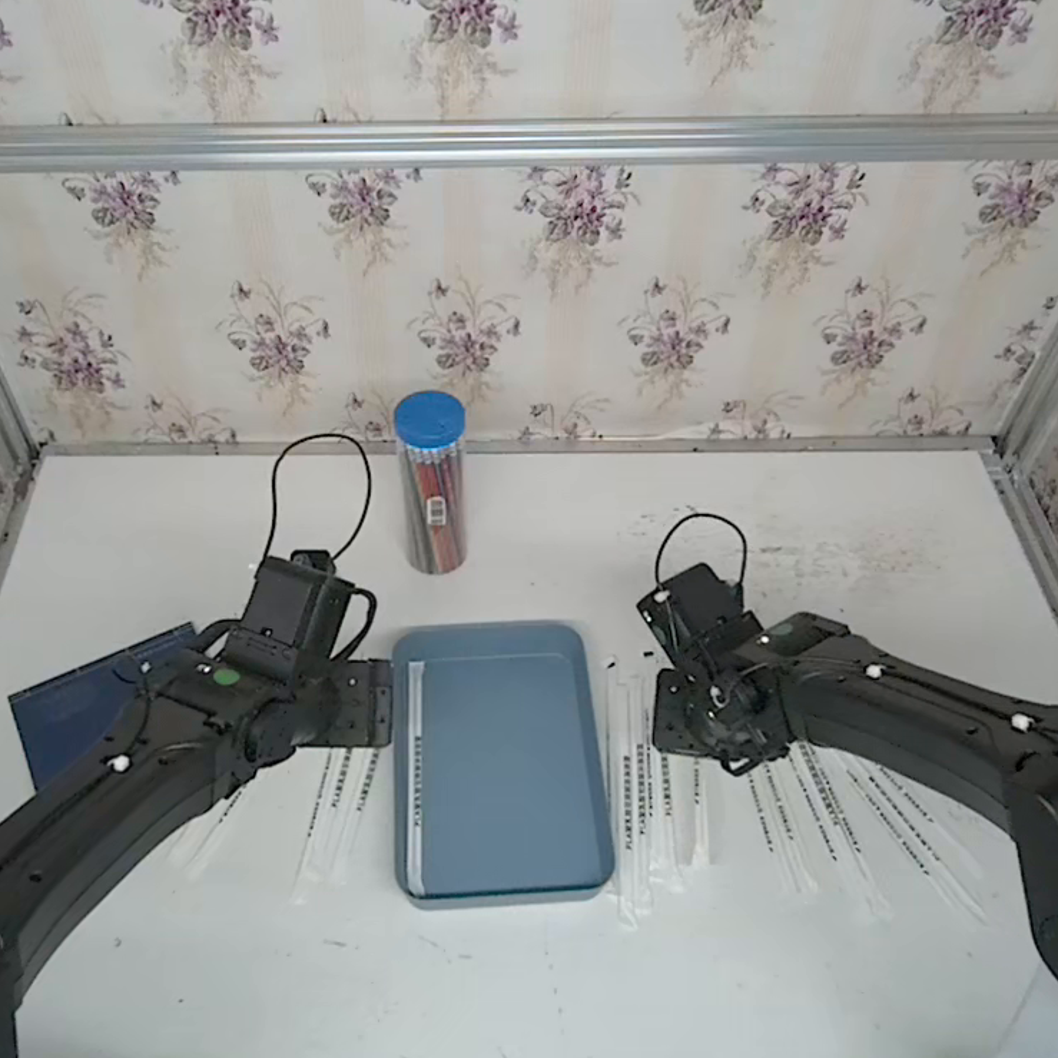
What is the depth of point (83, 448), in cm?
126.2
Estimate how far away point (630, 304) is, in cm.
114.6
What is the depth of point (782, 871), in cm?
90.4
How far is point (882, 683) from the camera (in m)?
0.609
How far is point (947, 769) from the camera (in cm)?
55.8
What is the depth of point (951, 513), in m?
1.183
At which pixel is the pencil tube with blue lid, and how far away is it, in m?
(431, 425), 0.983 m
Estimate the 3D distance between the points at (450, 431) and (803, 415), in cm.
50.2
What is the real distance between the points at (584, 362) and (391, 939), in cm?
65.5
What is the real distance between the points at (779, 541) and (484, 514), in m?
0.328
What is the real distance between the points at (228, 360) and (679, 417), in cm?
53.2
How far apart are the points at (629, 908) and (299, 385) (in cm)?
68.2
